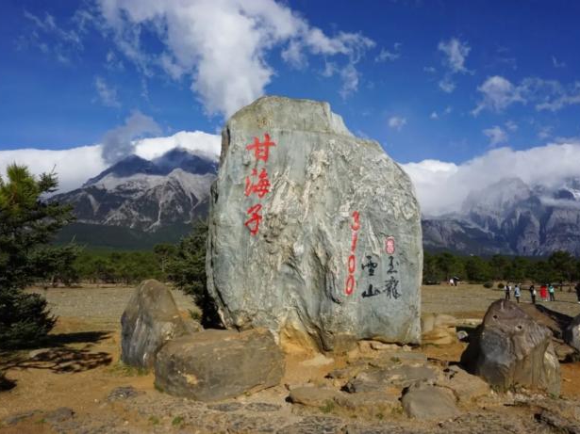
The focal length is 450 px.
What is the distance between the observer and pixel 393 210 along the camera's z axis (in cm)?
1417

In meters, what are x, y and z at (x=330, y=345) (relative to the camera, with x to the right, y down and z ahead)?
(1.21, 3.84, 13.49)

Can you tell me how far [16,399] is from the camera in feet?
39.0

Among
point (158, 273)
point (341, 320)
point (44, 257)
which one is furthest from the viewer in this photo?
point (158, 273)

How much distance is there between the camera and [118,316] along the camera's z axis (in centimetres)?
3400

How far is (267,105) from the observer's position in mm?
15127

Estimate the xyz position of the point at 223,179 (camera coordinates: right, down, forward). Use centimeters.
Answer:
(-215, -123, 1473)

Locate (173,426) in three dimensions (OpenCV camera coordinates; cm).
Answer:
(-255, 459, 987)

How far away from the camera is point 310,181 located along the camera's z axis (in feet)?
46.8

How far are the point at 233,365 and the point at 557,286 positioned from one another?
82.6 metres

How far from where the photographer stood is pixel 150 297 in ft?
48.2

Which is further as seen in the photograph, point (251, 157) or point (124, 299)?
point (124, 299)

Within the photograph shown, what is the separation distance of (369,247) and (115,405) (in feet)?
27.1

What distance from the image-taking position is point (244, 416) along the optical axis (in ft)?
33.8

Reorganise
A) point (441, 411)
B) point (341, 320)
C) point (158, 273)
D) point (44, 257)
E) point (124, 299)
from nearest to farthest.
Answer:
point (441, 411)
point (341, 320)
point (44, 257)
point (124, 299)
point (158, 273)

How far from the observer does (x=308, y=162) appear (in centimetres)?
1444

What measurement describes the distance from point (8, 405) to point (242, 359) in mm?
6036

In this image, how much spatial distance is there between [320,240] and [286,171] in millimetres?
2496

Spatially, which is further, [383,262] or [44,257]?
[44,257]

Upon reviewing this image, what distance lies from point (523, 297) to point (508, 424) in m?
50.2

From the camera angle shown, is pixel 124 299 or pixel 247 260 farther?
pixel 124 299

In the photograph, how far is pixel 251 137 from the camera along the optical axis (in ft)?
48.6

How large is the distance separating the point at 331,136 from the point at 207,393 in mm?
8579
